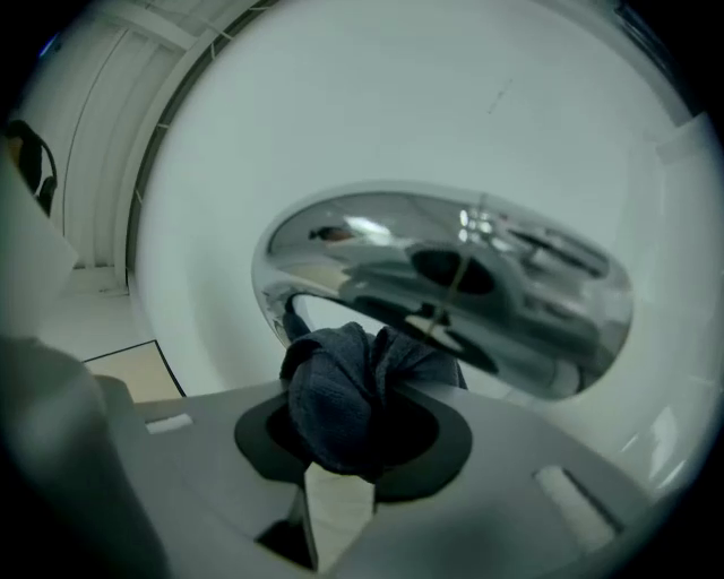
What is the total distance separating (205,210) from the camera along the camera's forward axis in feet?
0.896

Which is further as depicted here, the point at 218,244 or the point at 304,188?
the point at 218,244

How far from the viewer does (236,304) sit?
256 millimetres

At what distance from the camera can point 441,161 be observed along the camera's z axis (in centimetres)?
15.2

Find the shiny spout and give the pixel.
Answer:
(453, 284)

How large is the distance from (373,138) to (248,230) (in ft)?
0.709

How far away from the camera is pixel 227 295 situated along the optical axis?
10.35 inches

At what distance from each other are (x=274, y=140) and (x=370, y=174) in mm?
172

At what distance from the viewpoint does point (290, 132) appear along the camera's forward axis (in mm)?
189

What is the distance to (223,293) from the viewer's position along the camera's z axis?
0.267 metres

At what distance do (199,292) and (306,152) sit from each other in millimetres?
368

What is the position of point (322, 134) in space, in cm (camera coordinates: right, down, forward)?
(-4.6, -19.5, 17.5)

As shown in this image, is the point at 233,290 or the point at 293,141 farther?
the point at 233,290

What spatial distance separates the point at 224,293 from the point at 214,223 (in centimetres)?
13.8

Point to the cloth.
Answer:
[346, 389]

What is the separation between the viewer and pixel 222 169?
0.807 ft

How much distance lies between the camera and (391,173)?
16.9cm

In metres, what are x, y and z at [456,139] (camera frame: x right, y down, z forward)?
(0.109, -0.164, 0.141)
